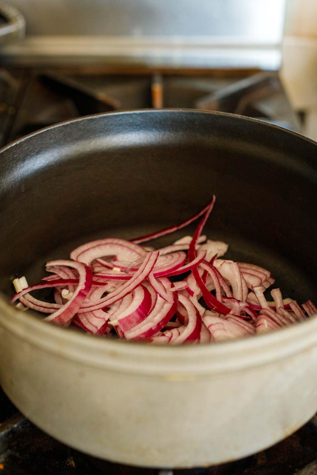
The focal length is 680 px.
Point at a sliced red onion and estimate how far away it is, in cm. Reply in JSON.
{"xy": [125, 286], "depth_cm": 46.3}
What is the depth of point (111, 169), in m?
0.518
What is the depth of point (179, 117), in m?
0.507
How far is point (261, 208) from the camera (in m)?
0.505
